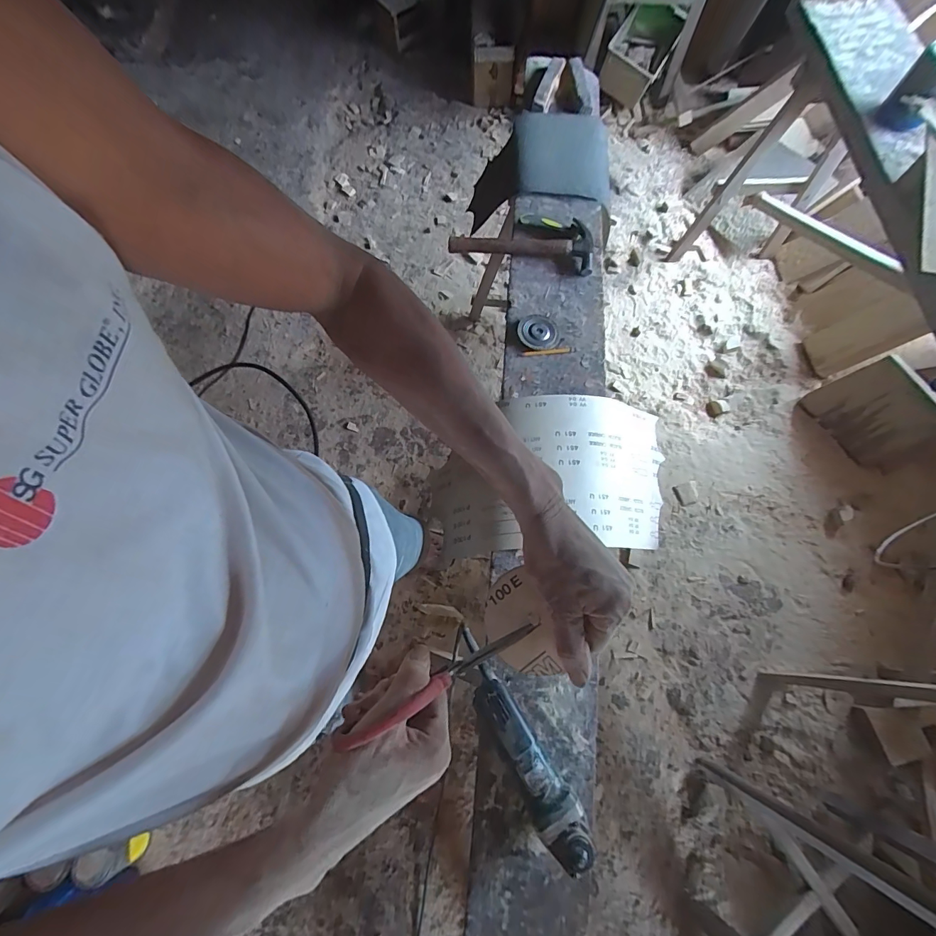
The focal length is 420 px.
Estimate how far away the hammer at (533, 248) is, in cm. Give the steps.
Opposite edges: (451, 237), (592, 262)
True size across the view: about 33.5 cm
Size in the image = sqrt((592 - 451)^2 + (262 - 237)^2) = 143 px
Depth = focal length * true size / size in the image = 420 * 33.5 / 143 = 98.4 cm
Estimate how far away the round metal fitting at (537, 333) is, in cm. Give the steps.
Opposite edges: (516, 333), (558, 333)
True size across the view: about 9.1 cm
Size in the image = 558 - 516 = 42 px
Depth = focal length * true size / size in the image = 420 * 9.1 / 42 = 91.0 cm
